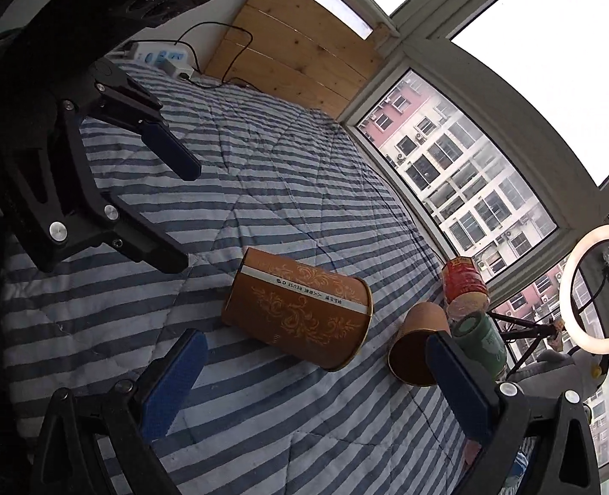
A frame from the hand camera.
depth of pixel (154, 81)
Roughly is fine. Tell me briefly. 31 centimeters from the camera.
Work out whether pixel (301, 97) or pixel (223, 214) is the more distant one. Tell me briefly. Pixel (301, 97) is further.
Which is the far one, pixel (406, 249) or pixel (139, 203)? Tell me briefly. Pixel (406, 249) is farther.
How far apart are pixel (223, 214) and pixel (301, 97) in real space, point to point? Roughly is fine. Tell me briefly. About 57 centimeters apart.
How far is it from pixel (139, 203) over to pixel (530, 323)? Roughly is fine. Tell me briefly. My estimate is 72 centimeters.
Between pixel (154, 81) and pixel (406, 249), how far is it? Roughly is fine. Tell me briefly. Roughly 52 centimeters in a straight line.
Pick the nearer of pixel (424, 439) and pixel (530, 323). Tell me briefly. Pixel (424, 439), it seems.
